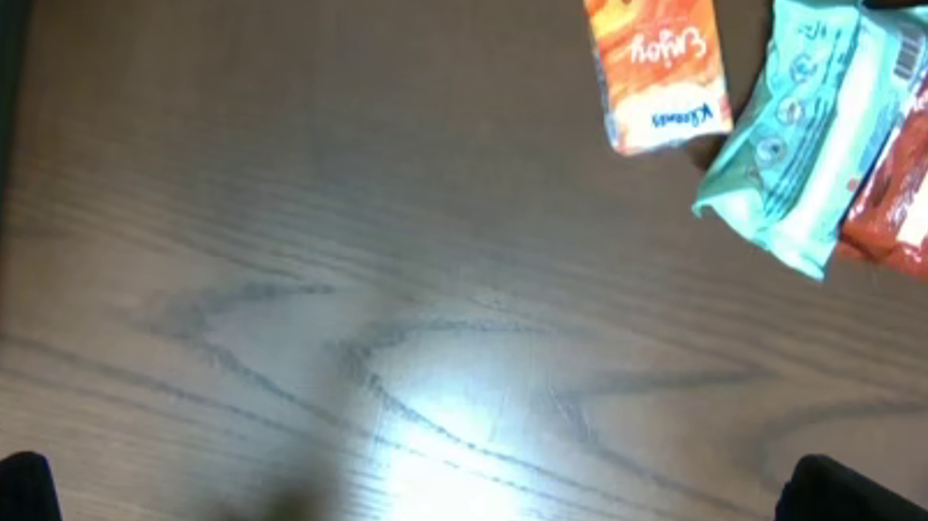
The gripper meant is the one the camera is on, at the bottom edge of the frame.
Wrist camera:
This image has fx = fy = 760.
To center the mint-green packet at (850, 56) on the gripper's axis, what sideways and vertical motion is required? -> Adjust 0.176m to the right and 0.002m up.
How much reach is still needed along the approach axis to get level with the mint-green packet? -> 0.232m from the fingertips.
